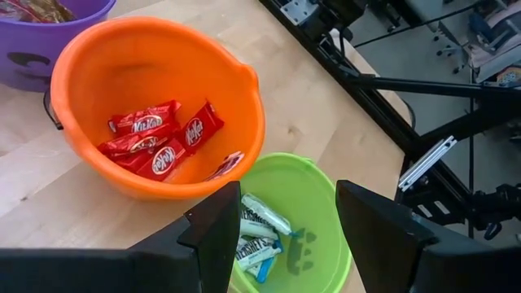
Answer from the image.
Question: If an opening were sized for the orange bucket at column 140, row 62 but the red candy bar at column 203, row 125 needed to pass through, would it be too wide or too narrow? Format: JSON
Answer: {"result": "too wide"}

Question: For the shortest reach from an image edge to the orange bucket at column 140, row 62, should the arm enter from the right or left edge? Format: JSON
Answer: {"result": "left"}

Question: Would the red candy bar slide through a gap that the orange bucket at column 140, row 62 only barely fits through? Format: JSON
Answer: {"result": "yes"}

